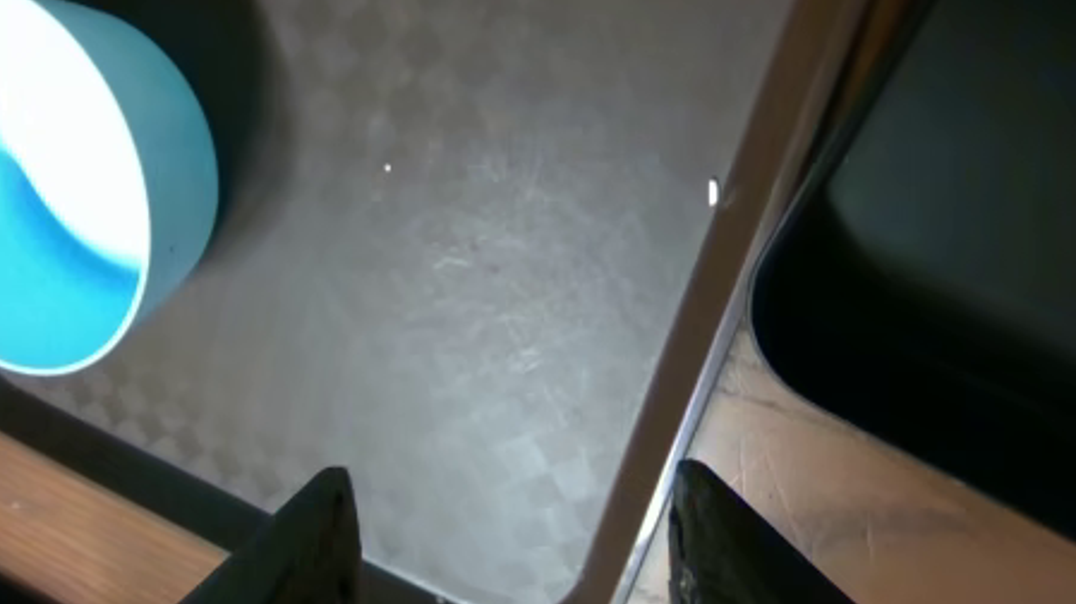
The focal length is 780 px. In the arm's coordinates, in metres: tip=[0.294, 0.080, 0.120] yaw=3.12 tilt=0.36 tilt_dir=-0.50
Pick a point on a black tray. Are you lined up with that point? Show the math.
Black tray: at (966, 317)
Going straight down, the gripper lands at: (649, 255)
Gap right in the picture ≈ 0.079 m
Gap up in the picture ≈ -0.008 m
Picture right, in the arm's axes = (cos(yaw), sin(yaw)) = (cos(3.12), sin(3.12)) = (-1.000, 0.022)
Picture up, in the arm's axes = (-sin(yaw), cos(yaw)) = (-0.022, -1.000)
Move = gap right × picture right + gap up × picture up = 0.079 × (-1.000, 0.022) + (-0.008) × (-0.022, -1.000) = (-0.079, 0.010) m
Goal = tip + move = (0.294, 0.080) + (-0.079, 0.010) = (0.215, 0.090) m
Length of the move = √((-0.079)² + 0.010²) = 0.080 m
Lined up (within 0.02 m)? 0.080 ≥ 0.02, so no
